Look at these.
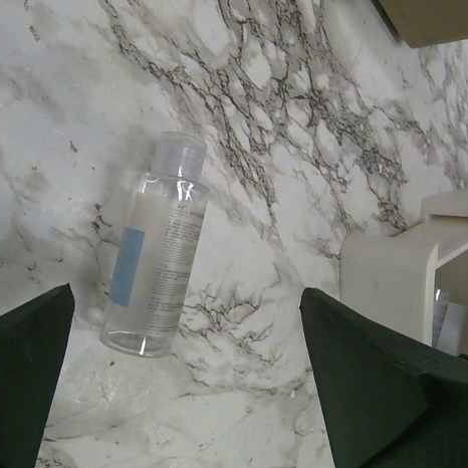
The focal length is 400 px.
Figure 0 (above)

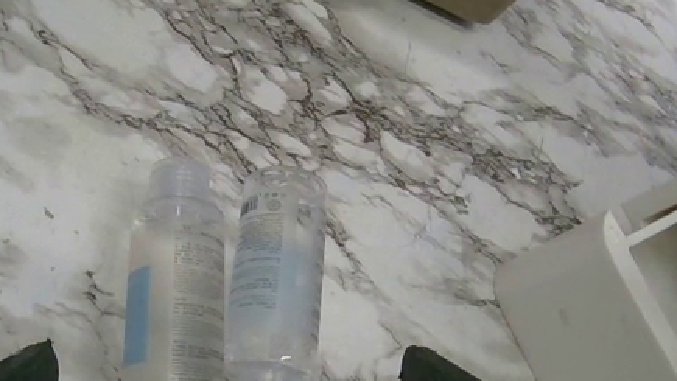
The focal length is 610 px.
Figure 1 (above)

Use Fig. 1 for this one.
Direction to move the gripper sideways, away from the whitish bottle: right.
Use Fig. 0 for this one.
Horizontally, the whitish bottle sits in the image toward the left.
